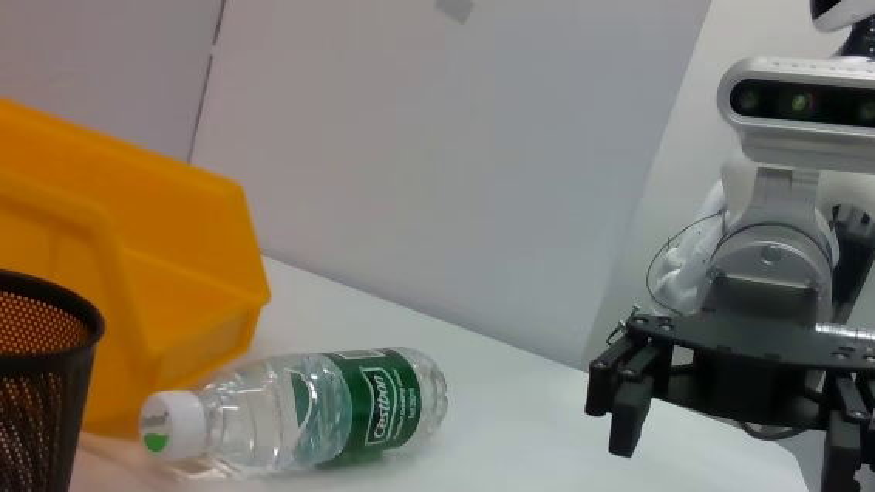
- width (the bottle): 6.2 centimetres.
- straight-line distance the bottle seen at (303, 409) to the yellow bin seen at (107, 260): 11.7 centimetres.
- sensor-to-bottle distance: 47.9 centimetres.
